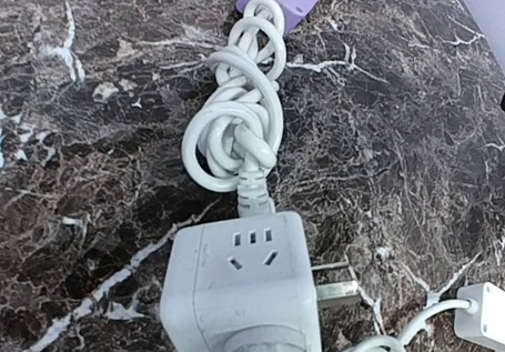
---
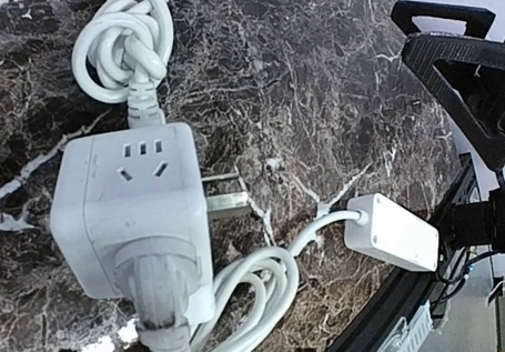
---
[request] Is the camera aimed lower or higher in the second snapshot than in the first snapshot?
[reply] lower
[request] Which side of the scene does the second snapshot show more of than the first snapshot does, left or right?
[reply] right
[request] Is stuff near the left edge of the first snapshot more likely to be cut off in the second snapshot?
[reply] yes
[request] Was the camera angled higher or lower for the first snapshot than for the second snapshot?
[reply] higher
